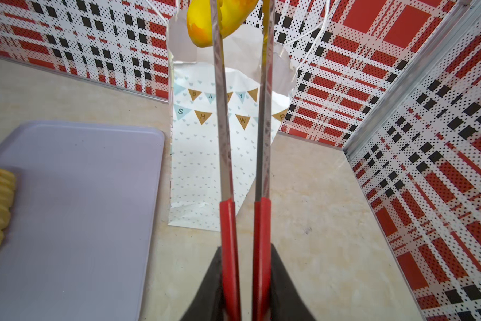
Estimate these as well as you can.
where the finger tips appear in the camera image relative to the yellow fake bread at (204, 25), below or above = Below
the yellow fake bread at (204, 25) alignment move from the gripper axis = 1.4 inches left / 4.5 inches up
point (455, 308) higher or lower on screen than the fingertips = Lower
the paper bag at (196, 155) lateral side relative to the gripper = Left
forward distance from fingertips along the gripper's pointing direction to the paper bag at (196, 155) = 4.9 inches
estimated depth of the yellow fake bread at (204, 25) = 6.6 inches
